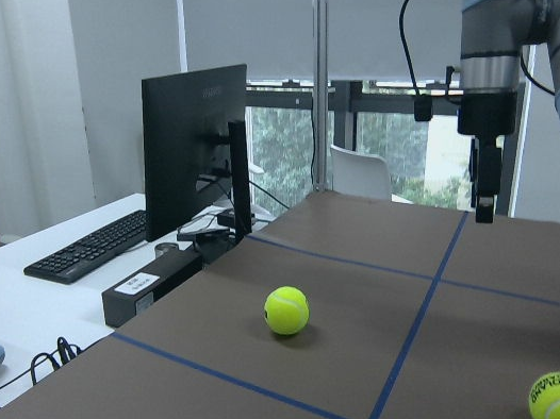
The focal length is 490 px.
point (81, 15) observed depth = 1996 mm
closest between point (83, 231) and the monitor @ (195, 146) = the monitor @ (195, 146)
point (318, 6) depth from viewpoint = 1203 mm
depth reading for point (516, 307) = 800 mm
